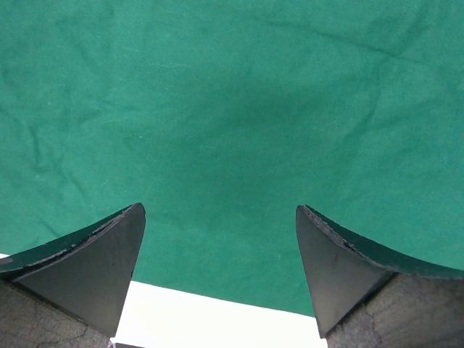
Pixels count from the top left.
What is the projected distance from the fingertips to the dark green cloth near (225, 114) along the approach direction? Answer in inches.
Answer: 5.1 inches.
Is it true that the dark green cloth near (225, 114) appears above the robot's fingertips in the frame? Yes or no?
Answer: Yes.
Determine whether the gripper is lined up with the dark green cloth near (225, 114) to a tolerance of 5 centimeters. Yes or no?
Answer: Yes.
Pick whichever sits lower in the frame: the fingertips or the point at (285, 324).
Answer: The point at (285, 324).
